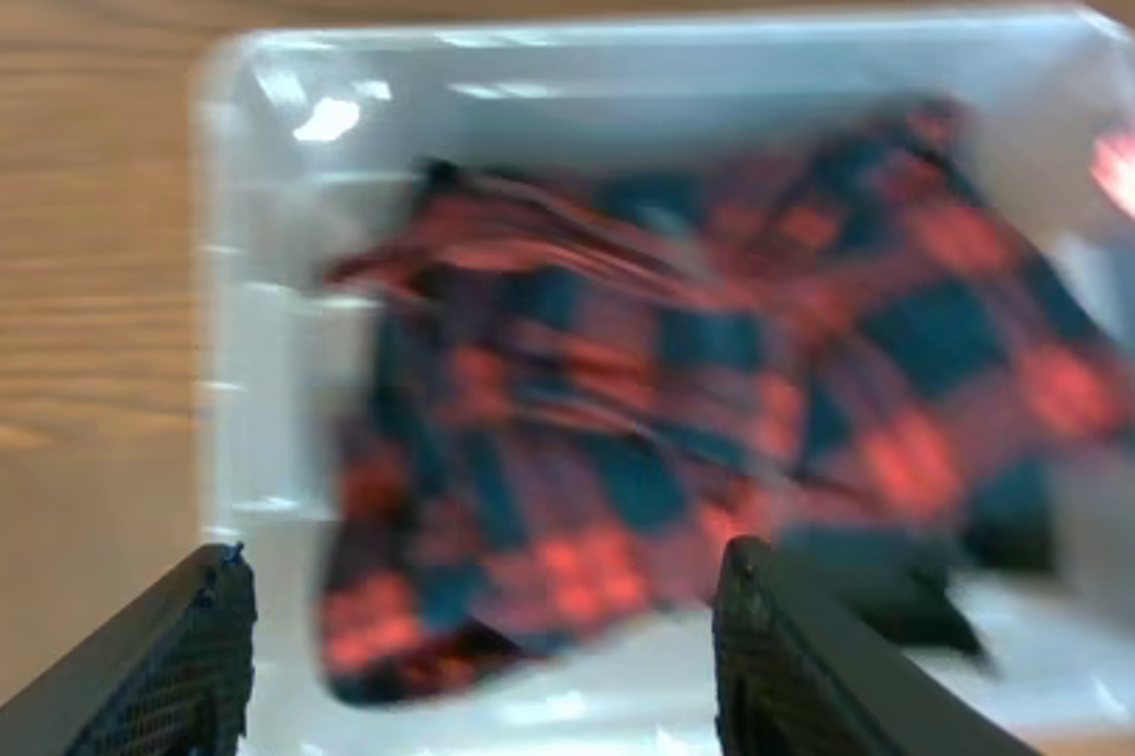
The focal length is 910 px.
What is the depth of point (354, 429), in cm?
42.4
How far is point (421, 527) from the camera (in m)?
0.351
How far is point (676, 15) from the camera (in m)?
0.521
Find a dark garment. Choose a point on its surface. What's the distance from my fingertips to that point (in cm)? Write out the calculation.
Where the fingertips would meet: pixel (453, 587), depth ~ 9.5 cm
Dark garment: pixel (758, 345), depth ~ 35.3 cm
Ahead = object depth - fingertip depth = 35.3 - 9.5 = 25.8 cm
Right of the fingertips ~ 11.5 cm
Down from the fingertips ~ -0.3 cm
Distance = sqrt(ahead**2 + right**2 + down**2) = sqrt(25.8**2 + 11.5**2 + (-0.3)**2) = 28.2 cm
